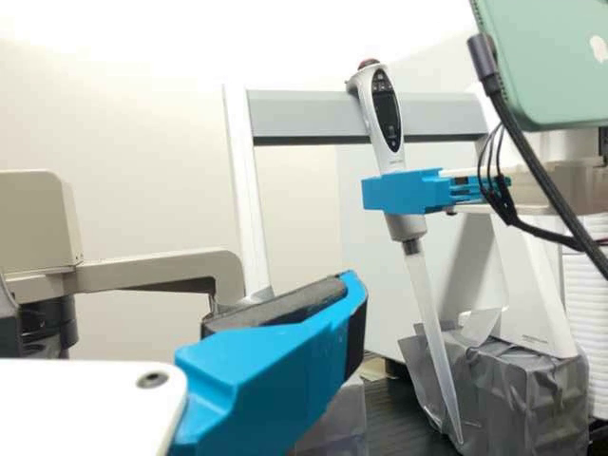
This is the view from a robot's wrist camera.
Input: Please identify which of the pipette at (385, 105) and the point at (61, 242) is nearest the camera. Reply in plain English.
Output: Between the pipette at (385, 105) and the point at (61, 242), the one that comes first in depth is the point at (61, 242).
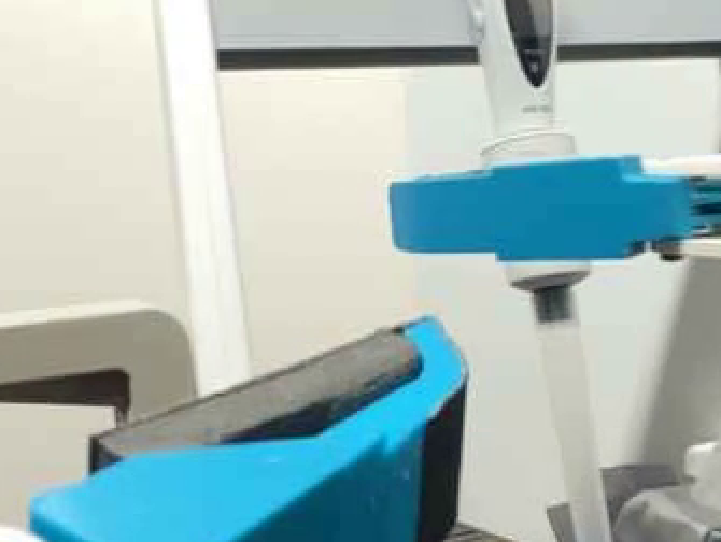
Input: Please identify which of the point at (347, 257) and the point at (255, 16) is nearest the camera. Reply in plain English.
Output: Between the point at (347, 257) and the point at (255, 16), the one that comes first in depth is the point at (255, 16).
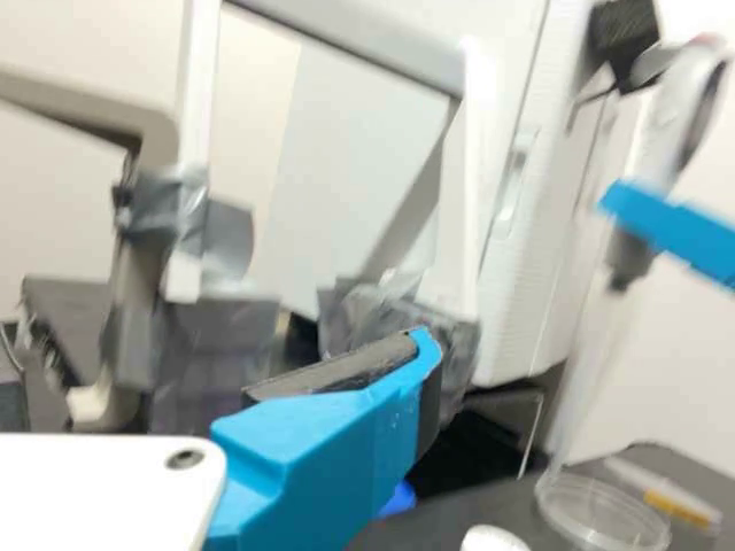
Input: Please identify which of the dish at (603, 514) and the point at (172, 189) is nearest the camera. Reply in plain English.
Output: Between the dish at (603, 514) and the point at (172, 189), the one that comes first in depth is the point at (172, 189).
